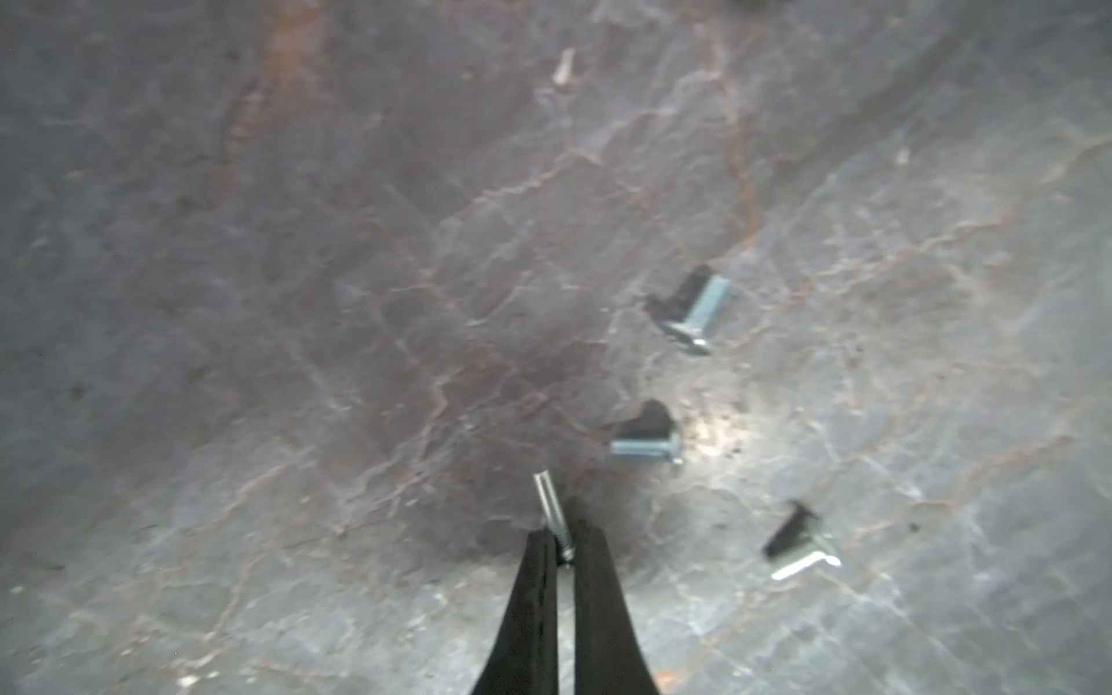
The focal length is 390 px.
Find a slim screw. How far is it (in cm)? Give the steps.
Location: (639, 447)
Edges: (610, 446), (681, 446)
Span in pixels = 681 - 610 = 71 px
True span: about 1.7 cm
Distance from the camera = focal length * true span / span in pixels = 390 * 1.7 / 71 = 9.3 cm
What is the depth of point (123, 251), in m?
0.085
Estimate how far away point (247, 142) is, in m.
0.080
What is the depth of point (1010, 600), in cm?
10.1
